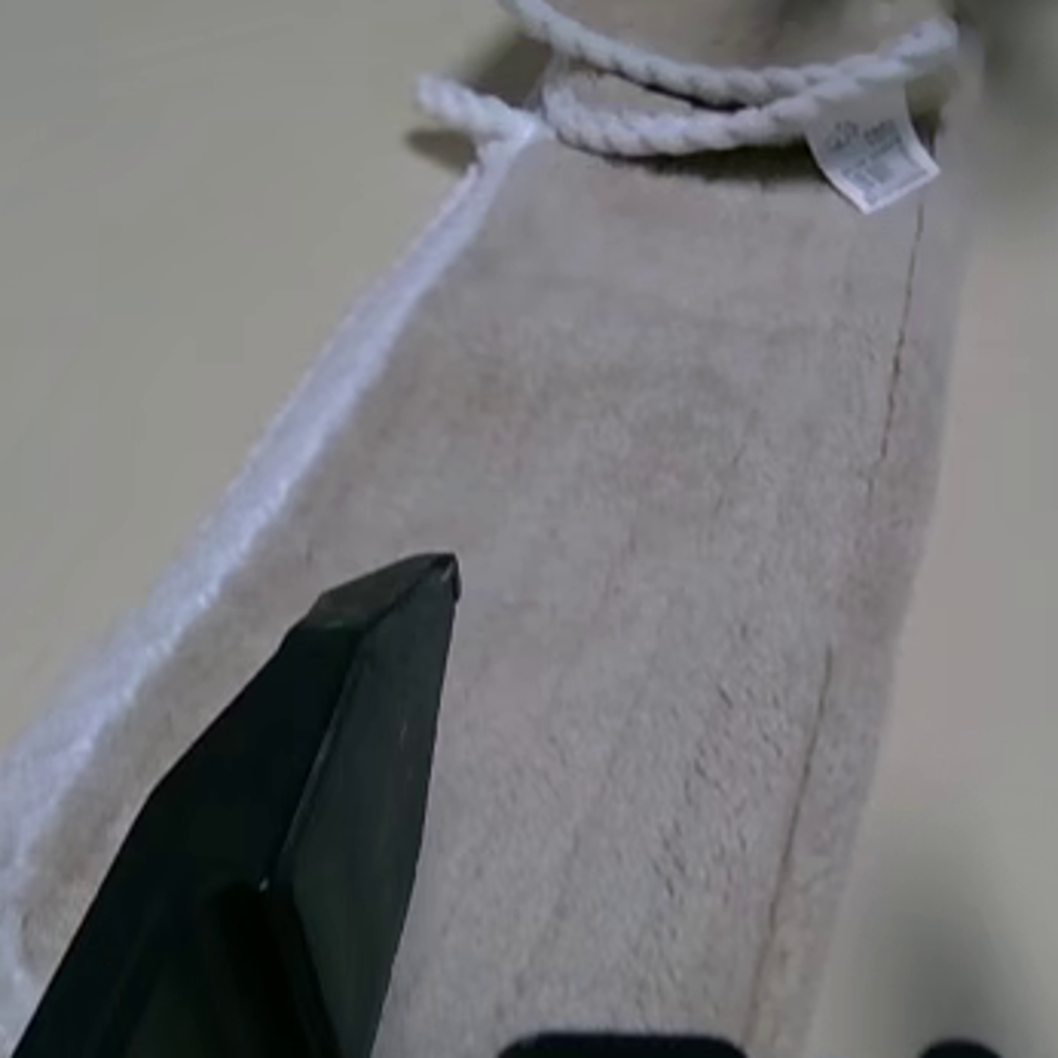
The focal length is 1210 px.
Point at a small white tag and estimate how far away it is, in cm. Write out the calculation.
Position in the image: (863, 142)
Opposite edges: (851, 106), (898, 201)
Span in pixels = sqrt((898 - 851)^2 + (201 - 106)^2) = 106 px
Physical span: about 2.7 cm
Depth = focal length * physical span / span in pixels = 1210 * 2.7 / 106 = 30.8 cm
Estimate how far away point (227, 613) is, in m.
0.208
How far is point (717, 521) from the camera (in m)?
0.218
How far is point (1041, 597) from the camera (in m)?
0.210
